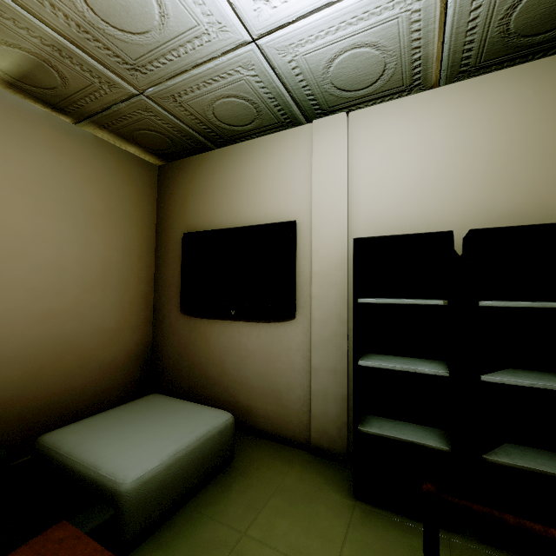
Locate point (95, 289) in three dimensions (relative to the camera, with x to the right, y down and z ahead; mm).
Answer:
(-1743, 112, 2662)

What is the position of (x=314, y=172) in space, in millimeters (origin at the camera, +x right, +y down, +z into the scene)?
(308, -901, 2373)

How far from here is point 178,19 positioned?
1.52 meters

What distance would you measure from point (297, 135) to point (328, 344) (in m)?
1.85

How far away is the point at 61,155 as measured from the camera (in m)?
2.41

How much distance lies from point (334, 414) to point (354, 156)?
2.07 m

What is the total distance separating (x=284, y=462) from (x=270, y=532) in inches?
24.9

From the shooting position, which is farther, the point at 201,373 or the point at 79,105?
the point at 201,373

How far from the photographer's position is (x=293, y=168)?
2.49 metres

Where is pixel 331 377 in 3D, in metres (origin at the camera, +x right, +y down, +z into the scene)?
(0.43, 0.79, 2.22)

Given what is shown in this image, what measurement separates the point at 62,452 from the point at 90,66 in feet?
8.00

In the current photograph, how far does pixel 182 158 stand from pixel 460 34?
261 cm

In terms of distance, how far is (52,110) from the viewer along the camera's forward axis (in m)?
2.32

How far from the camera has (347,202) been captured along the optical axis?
2246 mm

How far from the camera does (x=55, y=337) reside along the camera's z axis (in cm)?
236

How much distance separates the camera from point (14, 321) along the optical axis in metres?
2.12

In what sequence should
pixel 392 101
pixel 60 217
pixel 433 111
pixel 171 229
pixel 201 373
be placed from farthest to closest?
pixel 171 229 > pixel 201 373 > pixel 60 217 > pixel 392 101 > pixel 433 111

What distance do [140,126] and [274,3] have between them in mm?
1644

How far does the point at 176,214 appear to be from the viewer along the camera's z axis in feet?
10.3

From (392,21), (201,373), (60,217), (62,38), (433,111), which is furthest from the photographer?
(201,373)

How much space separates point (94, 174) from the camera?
2.66 m

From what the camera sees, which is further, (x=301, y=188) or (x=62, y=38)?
(x=301, y=188)

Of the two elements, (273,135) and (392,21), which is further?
(273,135)
